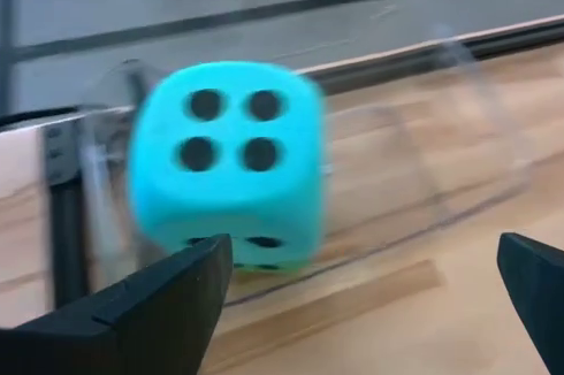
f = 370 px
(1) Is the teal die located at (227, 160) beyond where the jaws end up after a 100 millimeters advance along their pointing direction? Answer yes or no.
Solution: no
